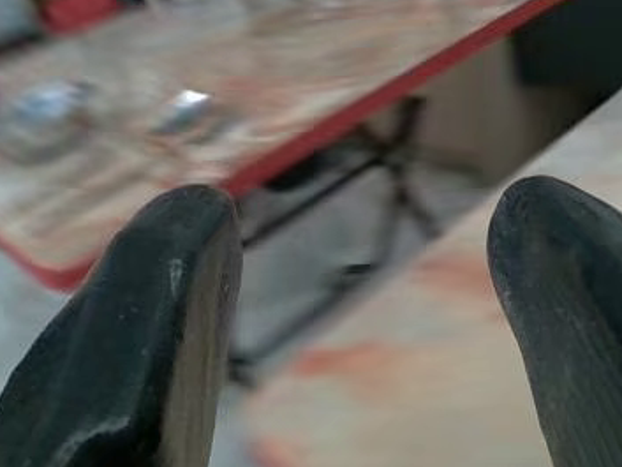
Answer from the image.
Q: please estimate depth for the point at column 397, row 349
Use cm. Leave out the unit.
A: 27.9
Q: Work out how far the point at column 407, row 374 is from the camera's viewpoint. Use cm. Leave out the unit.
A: 26.5
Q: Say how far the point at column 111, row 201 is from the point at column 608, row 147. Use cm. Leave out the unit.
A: 32.3
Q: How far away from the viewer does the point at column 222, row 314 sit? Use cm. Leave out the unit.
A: 8.9
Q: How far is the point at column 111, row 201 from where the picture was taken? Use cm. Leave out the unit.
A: 50.1
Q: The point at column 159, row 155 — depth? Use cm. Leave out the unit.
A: 55.8
